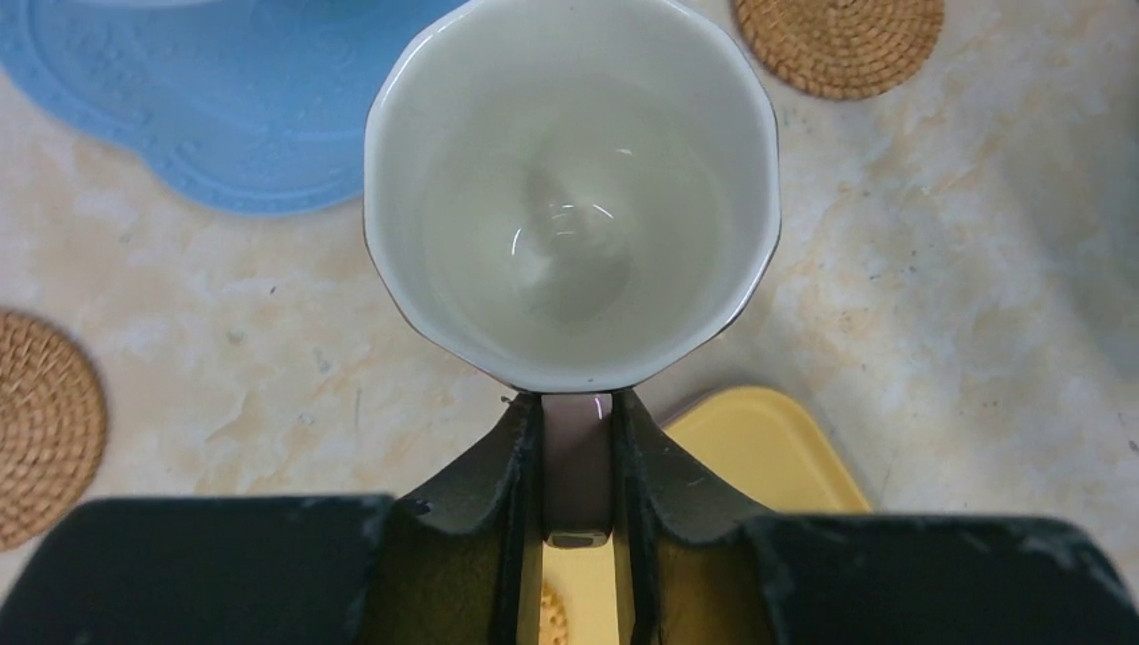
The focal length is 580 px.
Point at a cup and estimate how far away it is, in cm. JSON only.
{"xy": [571, 171], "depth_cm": 14.3}
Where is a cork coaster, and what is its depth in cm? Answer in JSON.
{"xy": [844, 47], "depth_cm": 27.7}
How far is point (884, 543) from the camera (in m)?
0.032
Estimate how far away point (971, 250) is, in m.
0.281
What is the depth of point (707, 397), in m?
0.248
